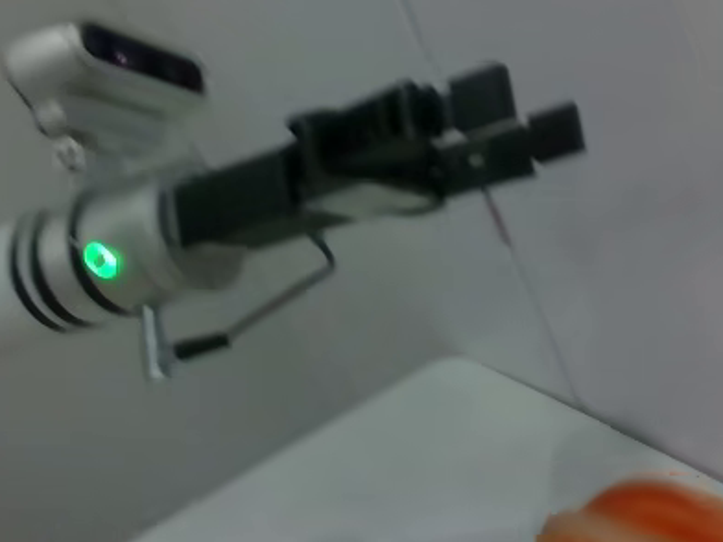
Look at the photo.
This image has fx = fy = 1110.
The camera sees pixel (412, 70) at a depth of 62.4 cm.
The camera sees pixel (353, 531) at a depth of 67.1 cm.
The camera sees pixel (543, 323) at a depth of 66.1 cm.
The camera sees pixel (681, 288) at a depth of 51.4 cm.
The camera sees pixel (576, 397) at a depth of 67.8 cm.
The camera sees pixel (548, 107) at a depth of 52.5 cm.
